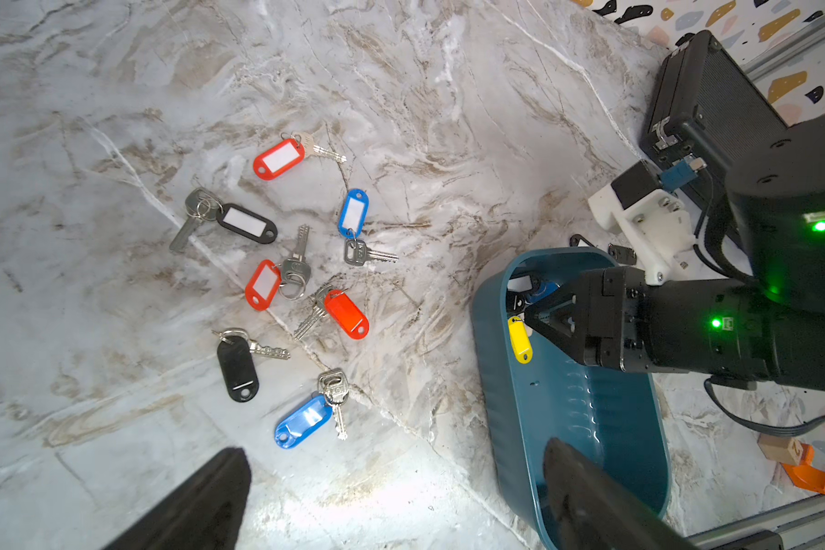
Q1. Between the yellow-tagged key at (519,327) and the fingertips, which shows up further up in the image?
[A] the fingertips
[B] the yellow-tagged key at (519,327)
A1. B

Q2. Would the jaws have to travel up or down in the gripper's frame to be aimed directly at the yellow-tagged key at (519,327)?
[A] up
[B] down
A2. B

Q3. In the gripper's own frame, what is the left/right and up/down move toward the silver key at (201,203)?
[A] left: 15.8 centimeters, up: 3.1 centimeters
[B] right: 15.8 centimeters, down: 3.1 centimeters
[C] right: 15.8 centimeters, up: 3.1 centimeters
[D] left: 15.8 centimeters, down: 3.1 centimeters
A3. A

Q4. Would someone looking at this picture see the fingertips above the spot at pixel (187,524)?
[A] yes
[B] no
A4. A

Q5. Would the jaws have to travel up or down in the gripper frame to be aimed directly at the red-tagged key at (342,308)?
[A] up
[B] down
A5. B

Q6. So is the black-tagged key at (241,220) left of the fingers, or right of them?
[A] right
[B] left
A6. B

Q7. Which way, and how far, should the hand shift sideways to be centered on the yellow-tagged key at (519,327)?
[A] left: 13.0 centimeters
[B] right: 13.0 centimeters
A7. B

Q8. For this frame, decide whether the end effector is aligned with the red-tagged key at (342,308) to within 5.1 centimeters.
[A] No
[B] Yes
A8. A

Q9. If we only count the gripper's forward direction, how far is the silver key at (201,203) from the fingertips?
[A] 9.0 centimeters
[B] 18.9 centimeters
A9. B

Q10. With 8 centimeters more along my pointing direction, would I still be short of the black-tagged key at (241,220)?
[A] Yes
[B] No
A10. A

